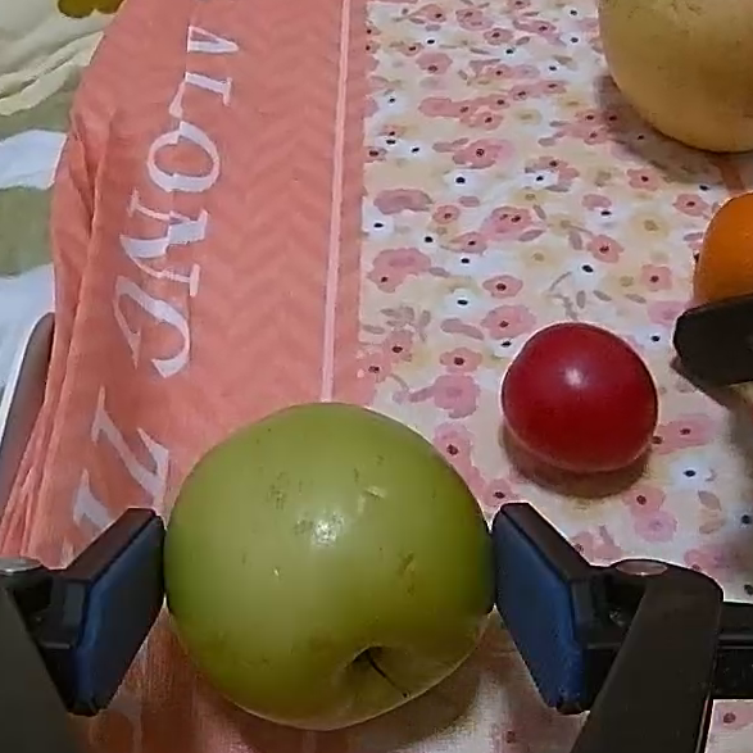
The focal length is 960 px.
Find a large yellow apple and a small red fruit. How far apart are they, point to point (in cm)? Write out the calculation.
Large yellow apple: pixel (719, 31), depth ≈ 22.8 cm
Small red fruit: pixel (576, 395), depth ≈ 19.0 cm
Gap across the image ≈ 10.4 cm
Depth gap = 22.8 - 19.0 = 3.8 cm
Distance = √(gap across the image² + depth gap²) = √(10.4² + 3.8²) = 11.1 cm
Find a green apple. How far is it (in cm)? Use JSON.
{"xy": [326, 579], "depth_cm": 13.0}
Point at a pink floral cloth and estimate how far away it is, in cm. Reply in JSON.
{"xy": [462, 186], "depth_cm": 26.4}
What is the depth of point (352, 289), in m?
0.24
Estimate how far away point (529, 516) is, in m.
0.14
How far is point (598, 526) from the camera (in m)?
0.20
